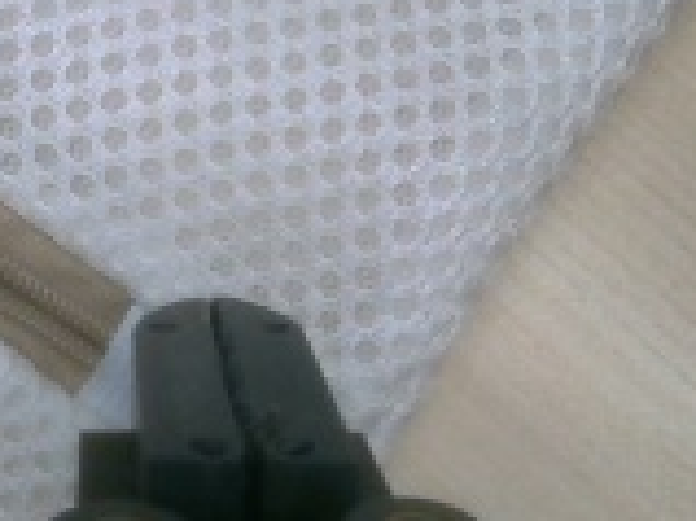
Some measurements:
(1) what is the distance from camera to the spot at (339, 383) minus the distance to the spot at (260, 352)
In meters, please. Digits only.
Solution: 0.024
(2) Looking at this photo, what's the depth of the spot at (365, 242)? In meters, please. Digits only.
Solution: 0.113
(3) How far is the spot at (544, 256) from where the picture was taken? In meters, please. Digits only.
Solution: 0.121
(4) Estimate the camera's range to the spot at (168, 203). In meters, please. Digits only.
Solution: 0.112
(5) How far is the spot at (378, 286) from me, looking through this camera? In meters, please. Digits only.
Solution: 0.113
